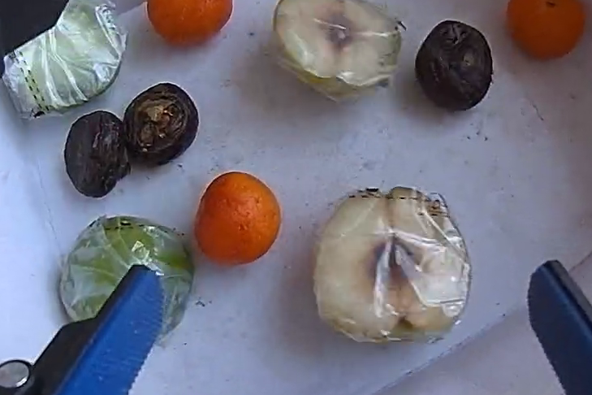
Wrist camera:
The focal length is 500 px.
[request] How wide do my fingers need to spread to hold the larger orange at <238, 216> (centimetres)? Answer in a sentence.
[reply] Side to side, the width of the larger orange at <238, 216> is about 3.4 cm.
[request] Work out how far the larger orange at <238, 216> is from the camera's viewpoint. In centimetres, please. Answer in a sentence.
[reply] The distance from the camera to the larger orange at <238, 216> comes out to 19.2 cm.
